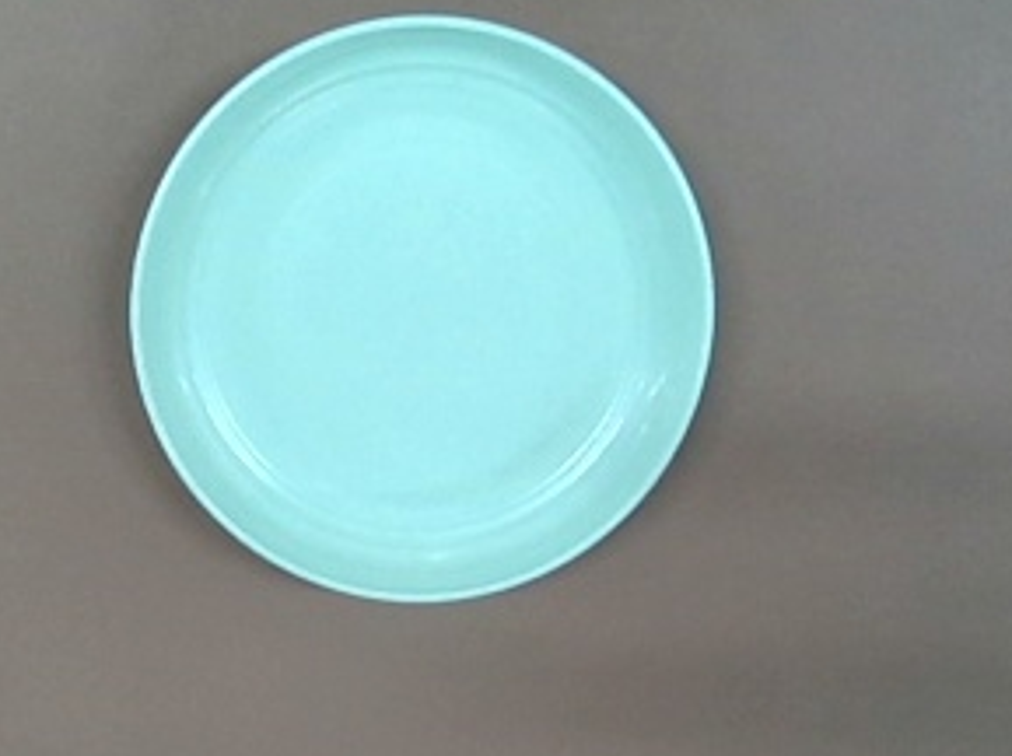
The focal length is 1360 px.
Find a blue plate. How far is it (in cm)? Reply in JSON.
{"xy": [421, 285], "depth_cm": 47.7}
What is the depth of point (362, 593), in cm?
49.3
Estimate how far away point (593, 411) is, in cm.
48.8
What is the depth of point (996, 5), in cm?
45.4
